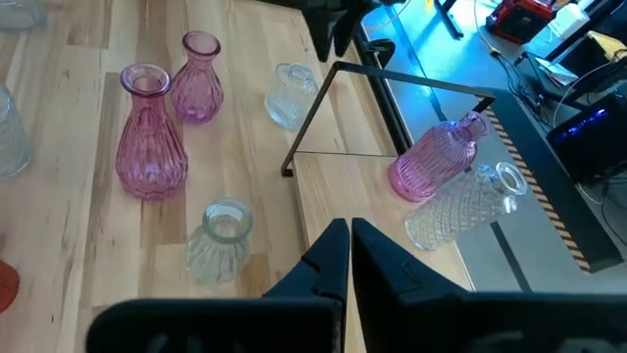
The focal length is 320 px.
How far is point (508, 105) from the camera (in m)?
2.604
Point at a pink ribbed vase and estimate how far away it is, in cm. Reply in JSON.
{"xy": [443, 153], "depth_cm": 34.8}
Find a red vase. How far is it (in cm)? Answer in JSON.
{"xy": [10, 278], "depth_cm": 25.3}
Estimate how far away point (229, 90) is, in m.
0.452
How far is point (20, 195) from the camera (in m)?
0.292
